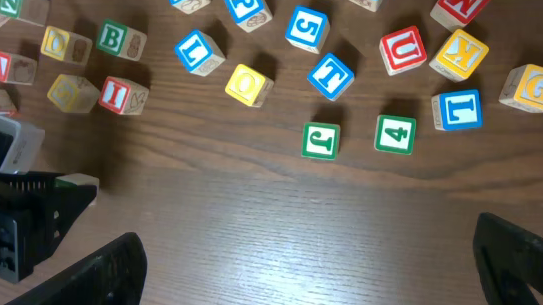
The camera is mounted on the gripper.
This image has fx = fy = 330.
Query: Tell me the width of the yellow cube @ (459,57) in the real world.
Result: approx. 3.0 cm
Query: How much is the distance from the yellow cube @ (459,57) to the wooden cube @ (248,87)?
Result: approx. 17.9 cm
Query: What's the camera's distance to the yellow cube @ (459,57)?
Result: approx. 26.0 cm
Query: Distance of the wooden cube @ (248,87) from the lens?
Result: approx. 29.4 cm
